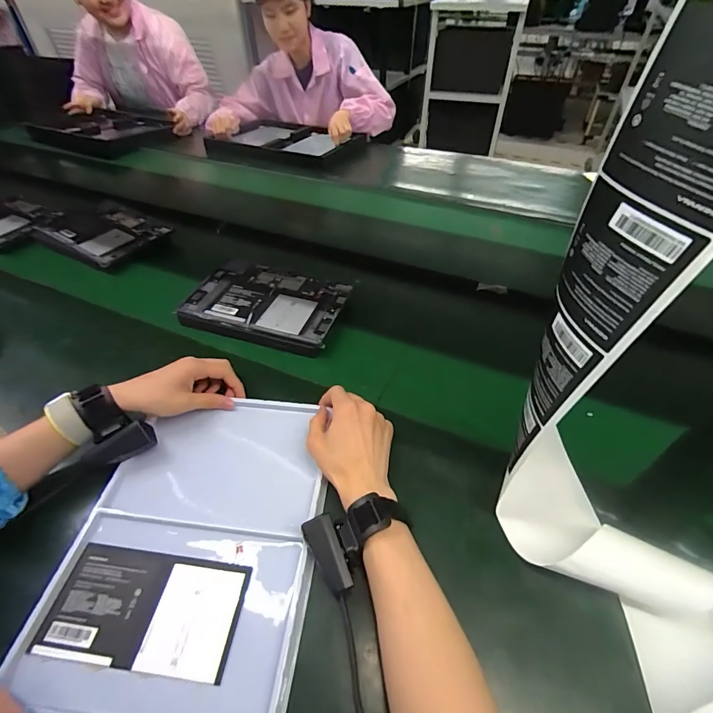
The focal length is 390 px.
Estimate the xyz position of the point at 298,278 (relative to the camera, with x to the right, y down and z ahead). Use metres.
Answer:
(-0.103, -0.138, 0.693)

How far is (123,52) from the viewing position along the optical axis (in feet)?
5.062

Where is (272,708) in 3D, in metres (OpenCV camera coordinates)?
(-0.066, 0.278, 0.310)

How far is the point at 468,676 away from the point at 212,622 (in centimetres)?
22.4

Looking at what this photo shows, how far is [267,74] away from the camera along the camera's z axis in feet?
4.639

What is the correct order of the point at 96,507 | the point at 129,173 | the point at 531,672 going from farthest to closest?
the point at 129,173
the point at 96,507
the point at 531,672

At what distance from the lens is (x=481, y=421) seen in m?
0.497

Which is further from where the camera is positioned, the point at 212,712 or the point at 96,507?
the point at 96,507

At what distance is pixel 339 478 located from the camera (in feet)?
1.328

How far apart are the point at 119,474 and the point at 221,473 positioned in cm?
11.1

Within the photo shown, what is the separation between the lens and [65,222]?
865mm

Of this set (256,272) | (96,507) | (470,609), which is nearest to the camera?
(470,609)

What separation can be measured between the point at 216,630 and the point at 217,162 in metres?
1.236

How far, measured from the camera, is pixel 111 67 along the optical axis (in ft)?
5.252

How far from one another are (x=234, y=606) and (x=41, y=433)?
0.279 metres

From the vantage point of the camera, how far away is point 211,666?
0.334 m

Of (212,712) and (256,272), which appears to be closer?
(212,712)

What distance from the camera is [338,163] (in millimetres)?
1199

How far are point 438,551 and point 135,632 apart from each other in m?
0.295

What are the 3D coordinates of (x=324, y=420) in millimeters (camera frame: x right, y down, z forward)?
(-38, 77, 469)

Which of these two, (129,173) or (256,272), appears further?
(129,173)

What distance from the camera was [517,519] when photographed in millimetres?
406

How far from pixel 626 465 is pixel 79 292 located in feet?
2.988
